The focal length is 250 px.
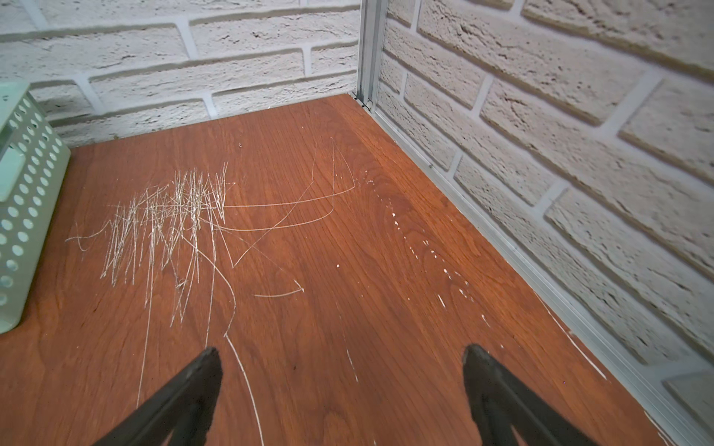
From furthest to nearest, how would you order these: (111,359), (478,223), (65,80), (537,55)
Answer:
(65,80), (478,223), (537,55), (111,359)

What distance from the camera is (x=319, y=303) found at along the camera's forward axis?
0.215m

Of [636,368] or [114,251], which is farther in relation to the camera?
[114,251]

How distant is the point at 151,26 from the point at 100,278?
299mm

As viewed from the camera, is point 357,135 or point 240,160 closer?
point 240,160

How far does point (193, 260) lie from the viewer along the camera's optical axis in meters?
0.238

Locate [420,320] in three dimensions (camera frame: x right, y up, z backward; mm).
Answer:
(60, -77, -208)

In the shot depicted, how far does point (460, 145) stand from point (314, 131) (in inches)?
8.21

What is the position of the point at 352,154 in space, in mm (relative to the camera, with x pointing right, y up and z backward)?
(6, 86, -349)

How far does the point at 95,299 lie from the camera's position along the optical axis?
21.3 cm

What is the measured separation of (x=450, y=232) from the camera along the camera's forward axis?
0.265 m

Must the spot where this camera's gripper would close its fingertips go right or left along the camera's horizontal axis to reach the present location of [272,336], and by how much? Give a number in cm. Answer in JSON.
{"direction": "left", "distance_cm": 6.0}

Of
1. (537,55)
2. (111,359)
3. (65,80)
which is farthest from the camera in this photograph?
(65,80)

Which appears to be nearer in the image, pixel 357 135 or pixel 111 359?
pixel 111 359

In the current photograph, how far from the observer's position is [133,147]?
342mm

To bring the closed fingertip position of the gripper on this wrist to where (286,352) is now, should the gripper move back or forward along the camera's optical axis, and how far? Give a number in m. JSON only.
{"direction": "forward", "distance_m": 0.095}

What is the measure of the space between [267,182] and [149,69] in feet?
0.769

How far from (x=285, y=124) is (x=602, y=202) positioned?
37.9 cm

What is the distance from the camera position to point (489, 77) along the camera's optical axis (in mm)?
269

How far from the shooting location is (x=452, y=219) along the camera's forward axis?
0.276 meters

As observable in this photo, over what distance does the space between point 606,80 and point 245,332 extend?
33.1 centimetres

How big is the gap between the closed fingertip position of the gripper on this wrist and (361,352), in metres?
0.106

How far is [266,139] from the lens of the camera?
1.193 feet

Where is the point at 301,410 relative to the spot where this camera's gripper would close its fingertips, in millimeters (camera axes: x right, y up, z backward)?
(-32, -68, -73)

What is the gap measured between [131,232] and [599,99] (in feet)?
1.425

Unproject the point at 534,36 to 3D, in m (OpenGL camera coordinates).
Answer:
(0.167, 0.153, -0.223)

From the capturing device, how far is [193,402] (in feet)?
0.229
